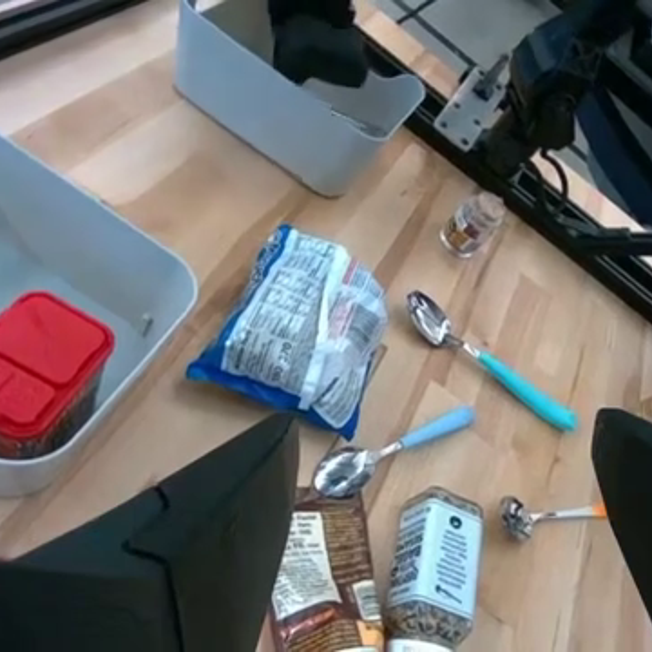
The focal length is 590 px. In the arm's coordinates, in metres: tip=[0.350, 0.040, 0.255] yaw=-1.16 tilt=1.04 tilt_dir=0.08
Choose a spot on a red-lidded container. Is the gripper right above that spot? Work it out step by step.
Red-lidded container: pixel (24, 370)
Spot straight below the gripper: (162, 625)
Offset right in the picture ≈ -0.093 m
Offset up in the picture ≈ 0.083 m
Picture right, in the arm's axes = (cos(yaw), sin(yaw)) = (cos(-1.16), sin(-1.16)) = (0.399, -0.917)
Picture up, in the arm's axes = (-sin(yaw), cos(yaw)) = (0.917, 0.399)
Move = offset right × picture right + offset up × picture up = -0.093 × (0.399, -0.917) + 0.083 × (0.917, 0.399) = (0.039, 0.118) m
Goal = tip + move = (0.350, 0.040) + (0.039, 0.118) = (0.389, 0.158) m
Length of the move = √(0.039² + 0.118²) = 0.124 m
Lined up (within 0.02 m)? 0.124 ≥ 0.02, so no
